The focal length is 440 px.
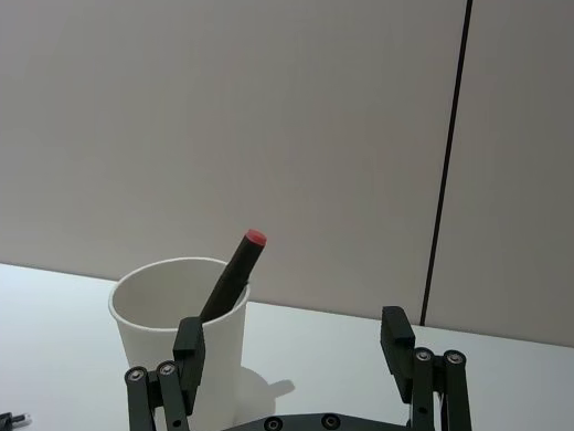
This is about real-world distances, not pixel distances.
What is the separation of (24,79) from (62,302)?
8.87 inches

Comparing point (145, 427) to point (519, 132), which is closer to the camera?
point (145, 427)

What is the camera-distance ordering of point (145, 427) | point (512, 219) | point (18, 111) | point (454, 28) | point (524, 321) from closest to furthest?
1. point (145, 427)
2. point (454, 28)
3. point (512, 219)
4. point (524, 321)
5. point (18, 111)

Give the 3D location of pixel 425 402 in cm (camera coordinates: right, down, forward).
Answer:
(4.0, 5.4, 12.7)

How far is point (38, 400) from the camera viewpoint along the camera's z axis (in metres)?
0.332

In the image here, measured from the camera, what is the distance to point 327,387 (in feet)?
1.153

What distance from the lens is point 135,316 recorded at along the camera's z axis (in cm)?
28.7

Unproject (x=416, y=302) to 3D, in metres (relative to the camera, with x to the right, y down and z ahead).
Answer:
(0.124, 0.082, 0.418)

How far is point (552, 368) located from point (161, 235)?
1.241ft

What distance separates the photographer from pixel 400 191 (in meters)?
0.379

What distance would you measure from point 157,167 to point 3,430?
0.241 metres

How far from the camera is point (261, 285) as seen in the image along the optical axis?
0.453 m

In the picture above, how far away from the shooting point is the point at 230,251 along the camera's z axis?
44.4cm

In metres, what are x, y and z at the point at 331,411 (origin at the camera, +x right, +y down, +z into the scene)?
(0.033, 0.146, 0.329)

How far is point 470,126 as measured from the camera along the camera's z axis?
34.5 centimetres

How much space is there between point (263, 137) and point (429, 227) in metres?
0.168

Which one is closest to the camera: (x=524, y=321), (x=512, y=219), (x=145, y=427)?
(x=145, y=427)

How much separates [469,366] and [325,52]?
28.8 centimetres

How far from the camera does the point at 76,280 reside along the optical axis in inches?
18.82

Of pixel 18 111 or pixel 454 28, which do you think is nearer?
pixel 454 28

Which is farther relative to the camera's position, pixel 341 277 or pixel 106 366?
pixel 341 277

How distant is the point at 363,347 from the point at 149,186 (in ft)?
0.844

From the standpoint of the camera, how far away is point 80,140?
0.431 m
